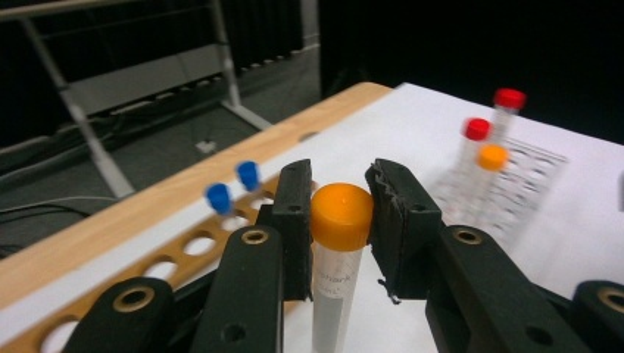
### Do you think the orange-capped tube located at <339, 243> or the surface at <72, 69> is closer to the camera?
the orange-capped tube located at <339, 243>

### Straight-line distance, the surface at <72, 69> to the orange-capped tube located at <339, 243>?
1.98 m

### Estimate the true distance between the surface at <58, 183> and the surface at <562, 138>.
1.81 m

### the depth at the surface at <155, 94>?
2.03 m

